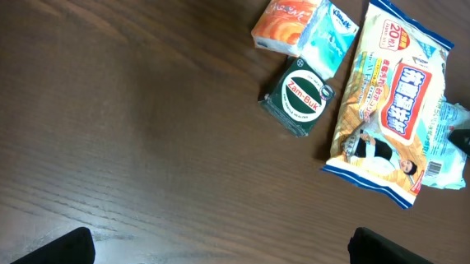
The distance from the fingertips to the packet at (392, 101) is 29.3 centimeters.
